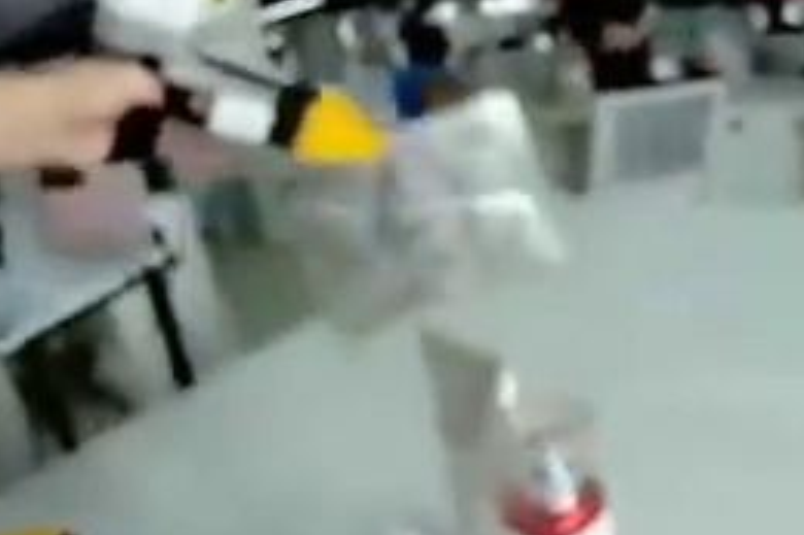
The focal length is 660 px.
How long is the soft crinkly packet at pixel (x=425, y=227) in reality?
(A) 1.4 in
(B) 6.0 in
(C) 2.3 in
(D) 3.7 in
B

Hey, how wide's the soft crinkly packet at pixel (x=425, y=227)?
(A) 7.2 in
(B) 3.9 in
B

